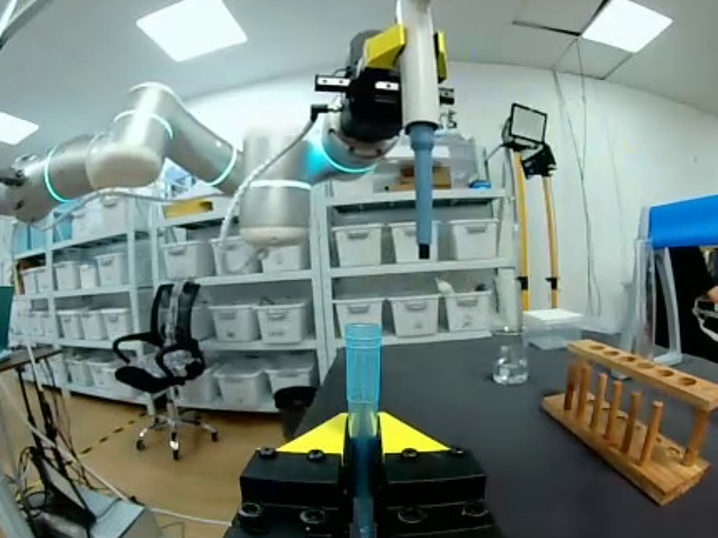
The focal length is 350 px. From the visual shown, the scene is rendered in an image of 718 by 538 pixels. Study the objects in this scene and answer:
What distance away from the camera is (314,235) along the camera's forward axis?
6.692 ft

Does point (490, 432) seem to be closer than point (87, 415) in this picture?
Yes

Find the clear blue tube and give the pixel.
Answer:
[362, 375]

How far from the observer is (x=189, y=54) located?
6.584 feet

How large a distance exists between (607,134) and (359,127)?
10.336 feet

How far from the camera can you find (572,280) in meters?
2.353

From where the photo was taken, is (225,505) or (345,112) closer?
(345,112)

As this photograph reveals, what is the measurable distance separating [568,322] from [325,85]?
0.648 m

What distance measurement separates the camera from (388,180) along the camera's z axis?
7.534 ft

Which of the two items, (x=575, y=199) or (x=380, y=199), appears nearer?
(x=380, y=199)

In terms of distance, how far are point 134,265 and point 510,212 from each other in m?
2.518

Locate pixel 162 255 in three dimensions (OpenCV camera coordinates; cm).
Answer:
(-137.4, -11.0, 219.1)

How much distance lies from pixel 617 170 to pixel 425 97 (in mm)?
3149

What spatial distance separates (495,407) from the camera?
413 mm

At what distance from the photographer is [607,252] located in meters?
2.342

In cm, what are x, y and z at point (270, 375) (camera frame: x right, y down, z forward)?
(-55.8, 66.4, 209.3)

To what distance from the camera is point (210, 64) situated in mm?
2271

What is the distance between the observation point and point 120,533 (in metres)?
0.544
